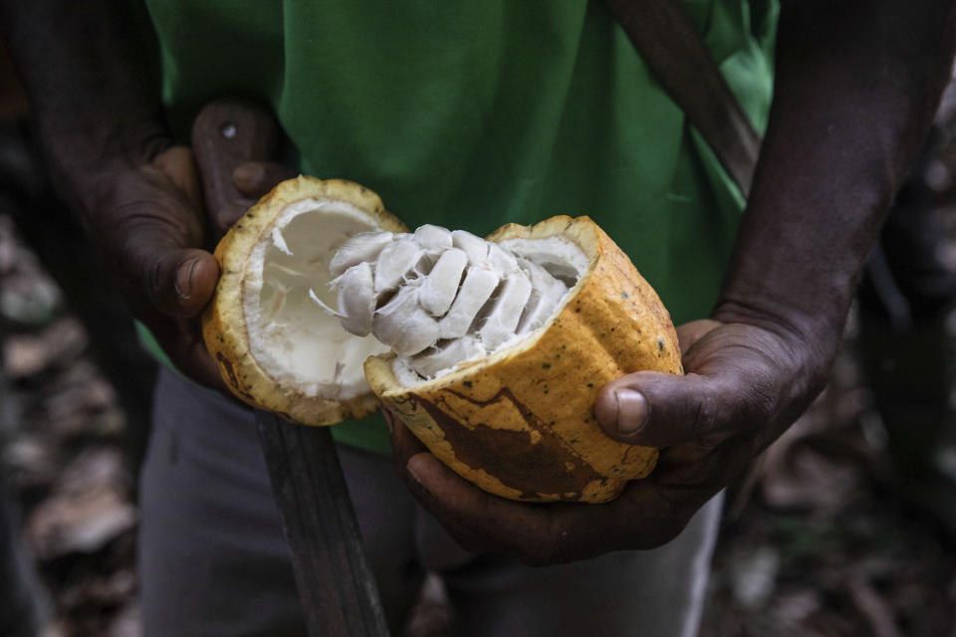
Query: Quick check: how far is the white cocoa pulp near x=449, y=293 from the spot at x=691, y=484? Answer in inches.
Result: 5 in
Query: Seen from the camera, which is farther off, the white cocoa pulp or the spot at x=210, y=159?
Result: the spot at x=210, y=159
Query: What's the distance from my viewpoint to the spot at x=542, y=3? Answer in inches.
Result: 20 in
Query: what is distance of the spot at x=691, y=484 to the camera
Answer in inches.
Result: 19 in
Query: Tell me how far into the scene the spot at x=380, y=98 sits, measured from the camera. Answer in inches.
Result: 21 in
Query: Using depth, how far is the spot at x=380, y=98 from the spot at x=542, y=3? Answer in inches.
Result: 3 in
